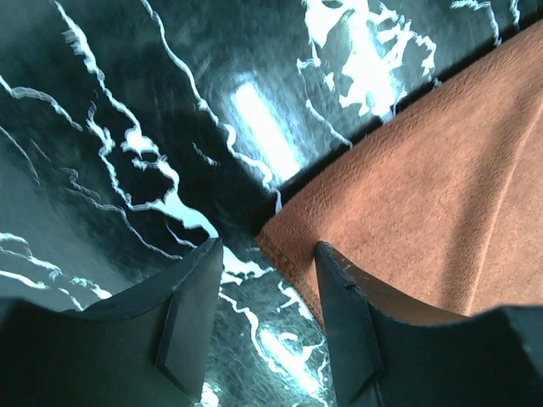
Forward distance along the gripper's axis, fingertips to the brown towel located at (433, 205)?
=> Approximately 0.03 m.
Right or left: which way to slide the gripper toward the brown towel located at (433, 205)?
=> Hmm, right.
